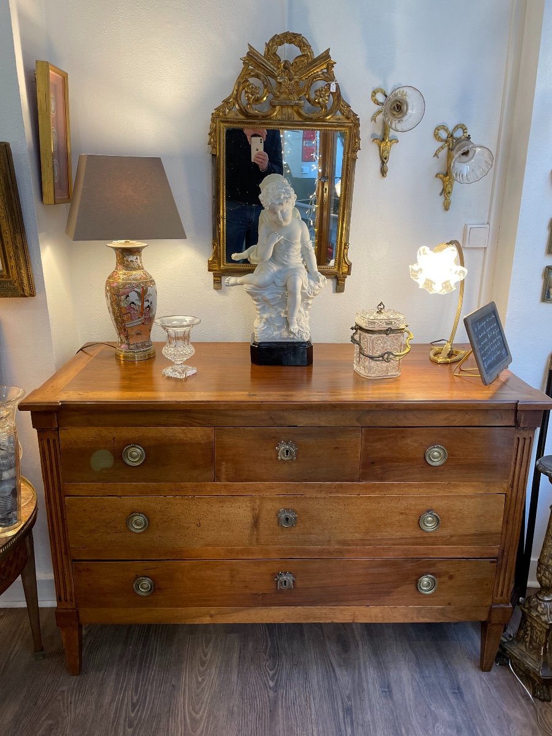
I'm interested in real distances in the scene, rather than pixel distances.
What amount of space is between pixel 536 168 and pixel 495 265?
37 cm

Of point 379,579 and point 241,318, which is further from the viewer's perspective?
point 241,318

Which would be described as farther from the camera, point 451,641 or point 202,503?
point 451,641

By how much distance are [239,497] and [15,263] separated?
1.02 metres

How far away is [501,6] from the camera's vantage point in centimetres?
188

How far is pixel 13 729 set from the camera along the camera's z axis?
5.32 feet

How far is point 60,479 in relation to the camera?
163 centimetres

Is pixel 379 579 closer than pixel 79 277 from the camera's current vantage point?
Yes

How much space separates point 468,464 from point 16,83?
177 centimetres

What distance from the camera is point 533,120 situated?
73.6 inches

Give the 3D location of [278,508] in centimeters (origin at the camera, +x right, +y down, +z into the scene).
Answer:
(1, 43, 167)

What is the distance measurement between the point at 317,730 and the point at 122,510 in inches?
34.5

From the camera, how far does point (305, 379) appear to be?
5.64 ft

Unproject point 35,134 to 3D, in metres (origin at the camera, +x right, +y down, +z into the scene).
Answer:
(-0.76, -0.74, 1.73)

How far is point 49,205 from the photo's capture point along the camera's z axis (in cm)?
184

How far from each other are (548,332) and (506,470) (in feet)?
2.29

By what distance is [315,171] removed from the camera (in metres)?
1.95

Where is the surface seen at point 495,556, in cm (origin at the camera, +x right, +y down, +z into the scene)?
(70, 60, 175)

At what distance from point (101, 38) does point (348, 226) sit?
1054 millimetres

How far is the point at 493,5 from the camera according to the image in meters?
1.88

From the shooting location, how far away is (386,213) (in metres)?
2.05
